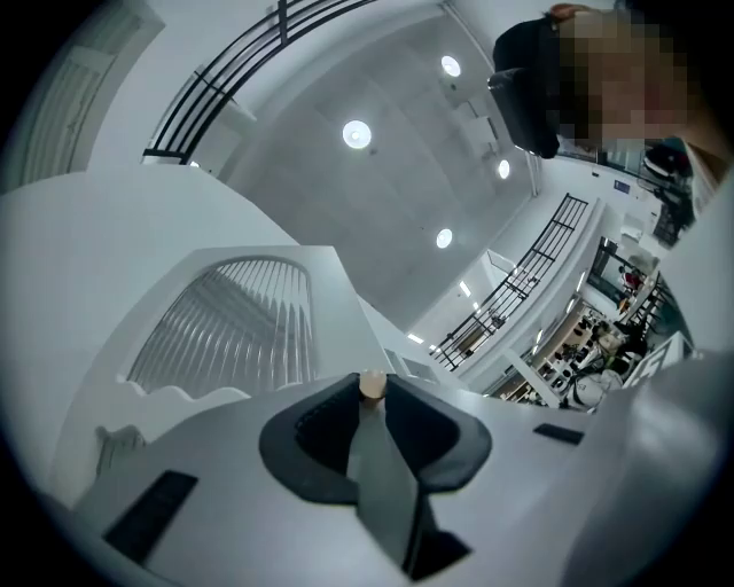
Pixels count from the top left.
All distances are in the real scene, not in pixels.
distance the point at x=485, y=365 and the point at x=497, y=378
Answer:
Looks like 3.8 m.
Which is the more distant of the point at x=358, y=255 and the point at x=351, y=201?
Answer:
Probably the point at x=358, y=255.
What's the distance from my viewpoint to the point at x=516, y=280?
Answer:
Looks like 4.1 m.
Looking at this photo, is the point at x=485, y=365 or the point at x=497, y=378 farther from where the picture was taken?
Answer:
The point at x=497, y=378, by depth.
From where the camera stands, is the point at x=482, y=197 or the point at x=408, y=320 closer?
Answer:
The nearer one is the point at x=482, y=197.
